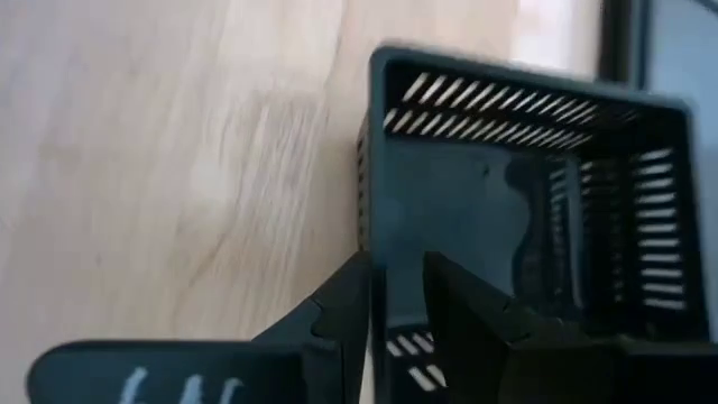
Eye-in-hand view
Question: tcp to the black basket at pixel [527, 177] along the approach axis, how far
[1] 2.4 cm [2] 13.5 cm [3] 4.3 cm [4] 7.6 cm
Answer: [4]

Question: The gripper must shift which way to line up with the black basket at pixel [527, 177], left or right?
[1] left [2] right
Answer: [2]

